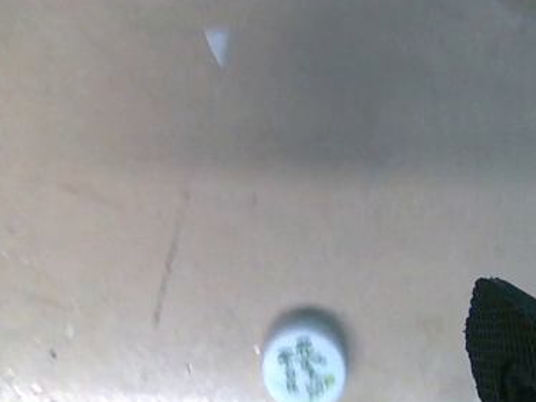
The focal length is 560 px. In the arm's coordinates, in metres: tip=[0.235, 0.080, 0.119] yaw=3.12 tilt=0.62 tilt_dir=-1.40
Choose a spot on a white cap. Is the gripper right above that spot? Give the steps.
White cap: at (304, 364)
Going straight down, the gripper lands at: (269, 244)
Offset right in the picture ≈ 0.012 m
Offset up in the picture ≈ -0.040 m
Picture right, in the arm's axes = (cos(yaw), sin(yaw)) = (cos(3.12), sin(3.12)) = (-1.000, 0.022)
Picture up, in the arm's axes = (-sin(yaw), cos(yaw)) = (-0.022, -1.000)
Move = offset right × picture right + offset up × picture up = 0.012 × (-1.000, 0.022) + (-0.040) × (-0.022, -1.000) = (-0.011, 0.040) m
New position = tip + move = (0.235, 0.080) + (-0.011, 0.040) = (0.224, 0.120) m
Length of the move = √((-0.011)² + 0.040²) = 0.041 m
Lined up (within 0.02 m)? 0.041 ≥ 0.02, so no
